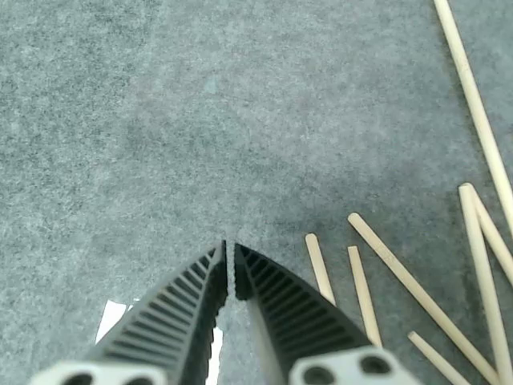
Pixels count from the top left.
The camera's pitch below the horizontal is 82°.
